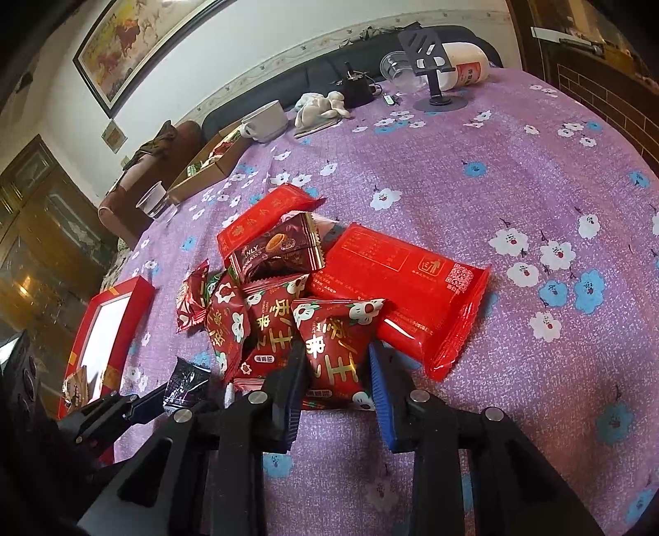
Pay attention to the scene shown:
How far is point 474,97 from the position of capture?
252mm

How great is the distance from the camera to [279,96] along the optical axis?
110.9 centimetres

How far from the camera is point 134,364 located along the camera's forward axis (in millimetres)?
207

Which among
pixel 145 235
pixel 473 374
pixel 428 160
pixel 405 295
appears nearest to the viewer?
pixel 473 374

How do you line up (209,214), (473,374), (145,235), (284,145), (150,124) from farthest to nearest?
(150,124) → (145,235) → (284,145) → (209,214) → (473,374)

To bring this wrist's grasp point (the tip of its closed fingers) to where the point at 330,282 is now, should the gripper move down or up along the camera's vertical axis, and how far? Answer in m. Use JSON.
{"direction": "up", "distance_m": 0.037}

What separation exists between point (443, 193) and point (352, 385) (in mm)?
153

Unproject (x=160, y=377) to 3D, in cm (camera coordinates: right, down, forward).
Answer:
(-16.4, 8.6, 18.4)

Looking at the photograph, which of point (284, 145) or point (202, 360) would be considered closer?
point (202, 360)

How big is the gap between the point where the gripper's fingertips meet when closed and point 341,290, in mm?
35

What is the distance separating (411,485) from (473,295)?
9.5 centimetres

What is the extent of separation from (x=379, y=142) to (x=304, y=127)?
178 millimetres

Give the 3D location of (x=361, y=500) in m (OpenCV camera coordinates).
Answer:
(0.012, 0.100, 0.085)

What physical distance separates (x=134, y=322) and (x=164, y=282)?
67mm

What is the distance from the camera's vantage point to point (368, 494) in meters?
0.09

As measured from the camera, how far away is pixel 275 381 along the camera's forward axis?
0.09 meters

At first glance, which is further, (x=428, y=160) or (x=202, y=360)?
(x=428, y=160)

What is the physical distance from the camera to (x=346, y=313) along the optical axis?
117 millimetres

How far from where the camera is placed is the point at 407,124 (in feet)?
0.86

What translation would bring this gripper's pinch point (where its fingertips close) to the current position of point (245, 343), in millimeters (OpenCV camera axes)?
(-54, -2, 11)

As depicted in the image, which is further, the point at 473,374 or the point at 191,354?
the point at 191,354

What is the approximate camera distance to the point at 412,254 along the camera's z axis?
0.14m

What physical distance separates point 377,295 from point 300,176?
0.20 metres

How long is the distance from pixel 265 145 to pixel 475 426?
0.50m

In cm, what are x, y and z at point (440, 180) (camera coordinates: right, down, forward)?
(8.6, -8.5, 18.3)

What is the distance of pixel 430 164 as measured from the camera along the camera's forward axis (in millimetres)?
198

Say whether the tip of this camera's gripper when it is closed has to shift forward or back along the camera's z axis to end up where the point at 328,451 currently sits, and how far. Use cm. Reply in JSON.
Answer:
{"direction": "back", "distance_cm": 2.3}
